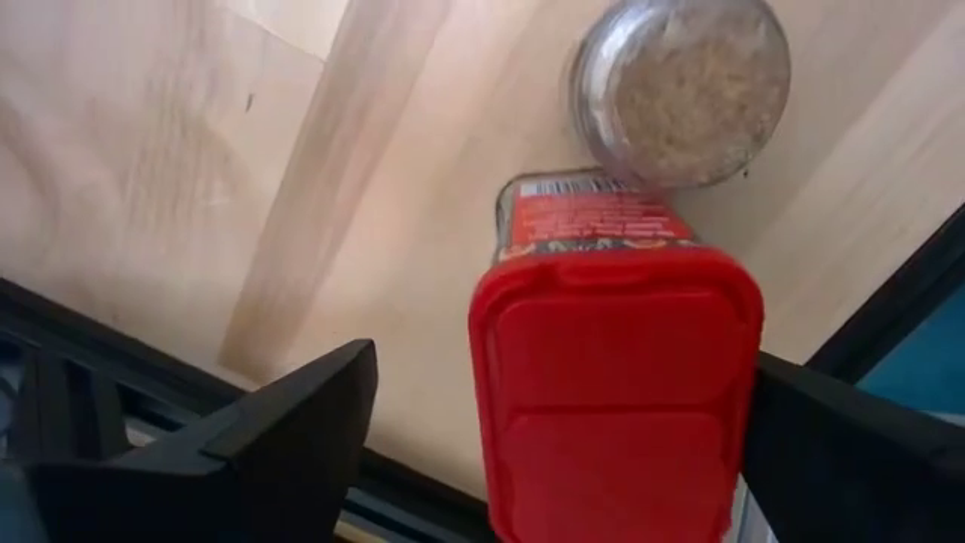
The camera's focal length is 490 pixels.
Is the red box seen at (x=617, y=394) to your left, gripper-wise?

No.

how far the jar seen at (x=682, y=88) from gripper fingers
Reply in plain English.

The jar seen at (x=682, y=88) sits 0.062 meters from the gripper's fingertips.

